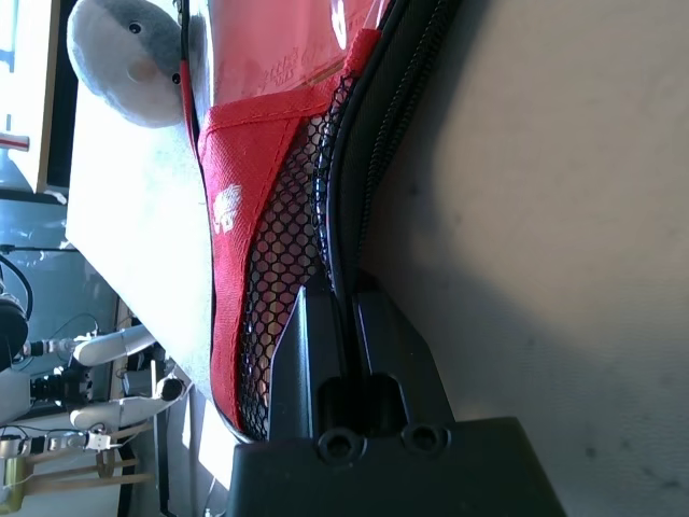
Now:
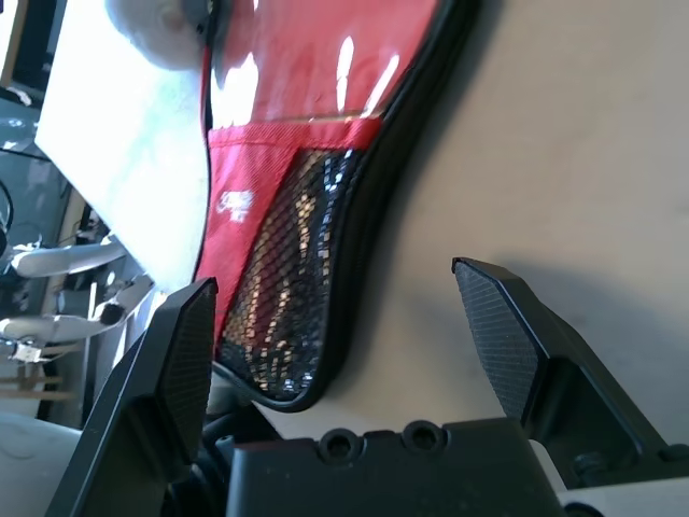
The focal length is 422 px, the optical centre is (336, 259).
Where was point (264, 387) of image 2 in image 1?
hidden
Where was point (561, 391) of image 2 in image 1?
on the gripper
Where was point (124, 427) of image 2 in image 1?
on the gripper
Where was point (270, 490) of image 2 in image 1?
on the gripper
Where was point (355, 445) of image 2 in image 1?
on the gripper
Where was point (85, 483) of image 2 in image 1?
on the gripper
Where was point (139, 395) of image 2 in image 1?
on the gripper
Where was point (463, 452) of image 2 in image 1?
on the gripper
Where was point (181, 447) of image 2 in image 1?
on the gripper
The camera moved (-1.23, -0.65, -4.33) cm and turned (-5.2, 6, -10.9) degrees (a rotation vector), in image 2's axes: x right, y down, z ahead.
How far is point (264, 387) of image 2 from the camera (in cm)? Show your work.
In image 1: hidden, so can't triangulate
Depth by eye ≈ 20.7 cm
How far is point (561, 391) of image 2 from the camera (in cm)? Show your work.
In image 1: it moves with the camera, so can't triangulate
Depth by eye ≈ 8.4 cm
